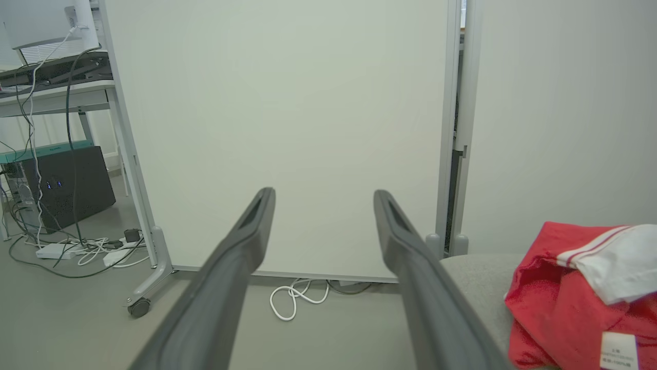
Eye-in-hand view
The camera is separated from pixel 128,213 by 176.1cm.
The camera is separated from pixel 309,244 by 82.9cm.
The camera is separated from pixel 394,324 by 73.4cm.
The camera is separated from pixel 46,166 by 140.9cm.
The camera is separated from pixel 491,31 by 56.8cm.
